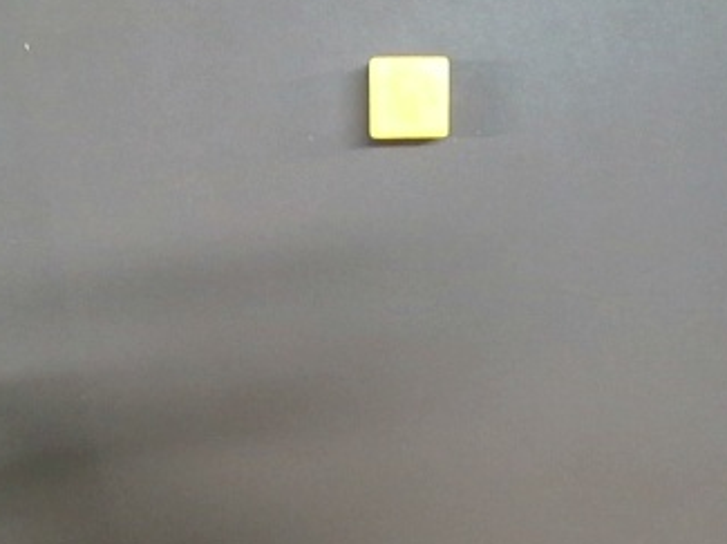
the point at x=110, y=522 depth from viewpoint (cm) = 64.6
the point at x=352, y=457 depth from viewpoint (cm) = 63.3
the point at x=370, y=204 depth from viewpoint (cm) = 60.2
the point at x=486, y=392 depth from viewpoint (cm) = 62.3
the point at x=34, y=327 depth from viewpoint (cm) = 62.2
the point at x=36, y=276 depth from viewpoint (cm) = 61.6
